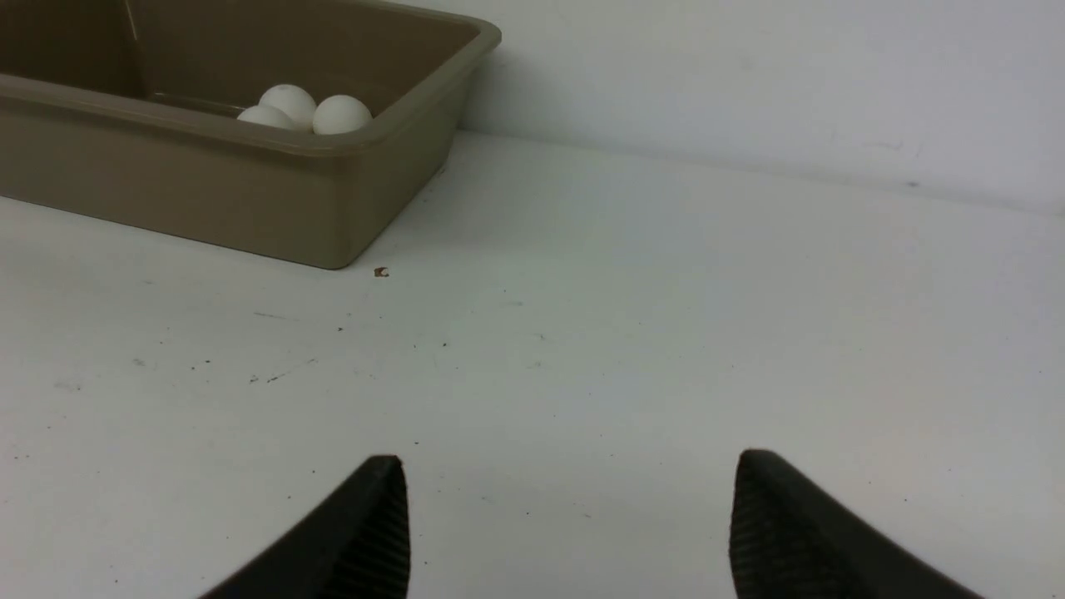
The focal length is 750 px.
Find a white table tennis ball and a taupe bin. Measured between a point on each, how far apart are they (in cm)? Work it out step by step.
White table tennis ball: at (286, 96), depth ≈ 52.1 cm
Taupe bin: at (135, 73), depth ≈ 57.2 cm
Offset across the image ≈ 13.6 cm
Depth offset = 57.2 − 52.1 = 5.1 cm
Straight-line distance = √(offset across the image² + depth offset²) = √(13.6² + 5.1²) = 14.5 cm
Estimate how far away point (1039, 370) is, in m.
0.40
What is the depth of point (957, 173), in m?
0.56
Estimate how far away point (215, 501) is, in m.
0.29
